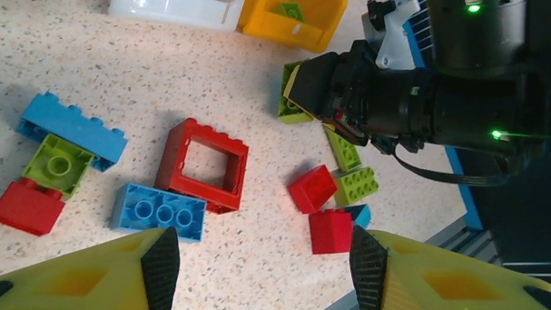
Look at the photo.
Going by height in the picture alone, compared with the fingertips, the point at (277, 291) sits lower.
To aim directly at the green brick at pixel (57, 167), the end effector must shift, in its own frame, down.
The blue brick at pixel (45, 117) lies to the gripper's left.
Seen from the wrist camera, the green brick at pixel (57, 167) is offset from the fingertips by 134 millimetres to the left.
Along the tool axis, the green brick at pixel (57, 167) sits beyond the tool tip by 117 millimetres.
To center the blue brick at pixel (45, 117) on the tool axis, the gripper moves 137 millimetres to the left and 27 millimetres down.
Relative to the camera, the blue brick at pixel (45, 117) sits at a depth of 219 millimetres.
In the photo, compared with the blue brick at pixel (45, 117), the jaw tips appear lower.
